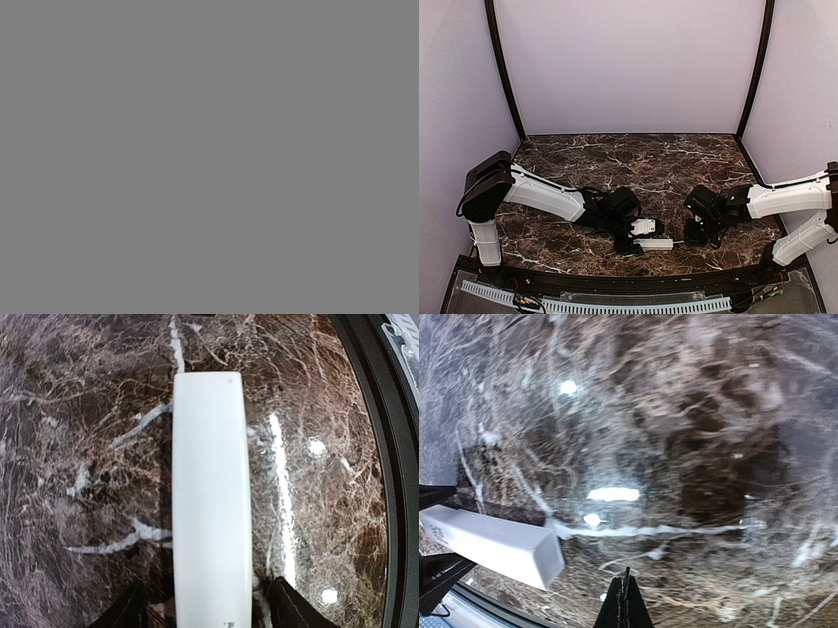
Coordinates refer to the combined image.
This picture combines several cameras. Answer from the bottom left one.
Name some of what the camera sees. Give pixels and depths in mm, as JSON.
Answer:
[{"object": "bar", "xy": [211, 602], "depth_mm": 72}]

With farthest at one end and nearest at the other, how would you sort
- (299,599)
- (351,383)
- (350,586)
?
(351,383) > (350,586) > (299,599)

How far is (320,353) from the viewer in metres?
0.12

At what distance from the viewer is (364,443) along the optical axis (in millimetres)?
106

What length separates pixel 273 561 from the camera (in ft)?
0.32

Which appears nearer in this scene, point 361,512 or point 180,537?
point 180,537

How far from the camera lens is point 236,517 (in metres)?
0.08

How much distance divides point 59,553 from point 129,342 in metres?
0.13

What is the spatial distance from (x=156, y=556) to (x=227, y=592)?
0.135ft

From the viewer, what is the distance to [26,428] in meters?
0.12

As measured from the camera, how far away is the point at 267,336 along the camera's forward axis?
0.12 m

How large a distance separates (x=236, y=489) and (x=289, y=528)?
42 millimetres

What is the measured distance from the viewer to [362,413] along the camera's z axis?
0.359 ft

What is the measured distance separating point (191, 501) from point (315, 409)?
86 mm

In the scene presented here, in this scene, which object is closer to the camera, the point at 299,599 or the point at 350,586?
the point at 299,599

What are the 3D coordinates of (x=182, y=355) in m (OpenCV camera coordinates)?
(-0.012, -0.068, 0.119)

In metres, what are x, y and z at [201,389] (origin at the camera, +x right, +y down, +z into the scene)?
(-0.001, -0.033, 0.086)

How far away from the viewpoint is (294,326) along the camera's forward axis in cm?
12.2
